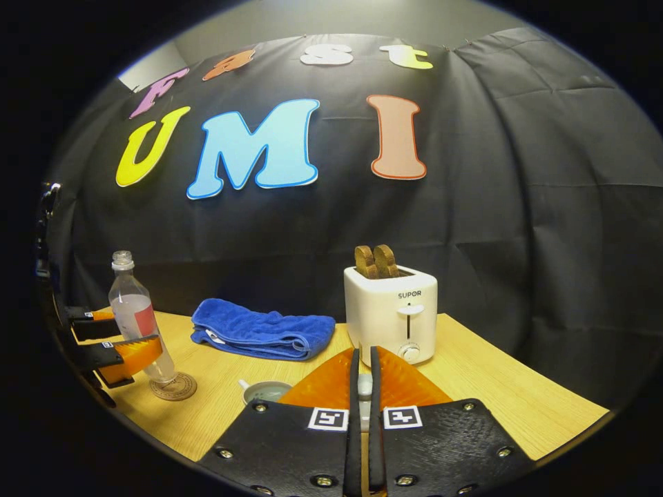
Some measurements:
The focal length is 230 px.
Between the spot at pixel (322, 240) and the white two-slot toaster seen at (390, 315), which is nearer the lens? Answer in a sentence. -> When the white two-slot toaster seen at (390, 315) and the spot at pixel (322, 240) are compared by distance to the camera, the closer is the white two-slot toaster seen at (390, 315).
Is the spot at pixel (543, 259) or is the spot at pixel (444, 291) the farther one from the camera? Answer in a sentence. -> Of the spot at pixel (543, 259) and the spot at pixel (444, 291), the one farther from the camera is the spot at pixel (444, 291).
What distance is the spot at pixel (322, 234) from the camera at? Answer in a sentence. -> From where the picture was taken, the spot at pixel (322, 234) is about 51.2 centimetres away.
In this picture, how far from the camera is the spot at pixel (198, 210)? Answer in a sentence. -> The photo places the spot at pixel (198, 210) at a depth of 48.7 centimetres.
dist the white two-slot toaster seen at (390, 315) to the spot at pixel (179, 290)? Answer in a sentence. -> The segment joining the white two-slot toaster seen at (390, 315) and the spot at pixel (179, 290) has a length of 56.0 centimetres.
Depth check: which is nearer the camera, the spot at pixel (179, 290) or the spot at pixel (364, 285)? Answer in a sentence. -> In this photo, of the spot at pixel (179, 290) and the spot at pixel (364, 285), the one closer to the camera is the spot at pixel (364, 285).
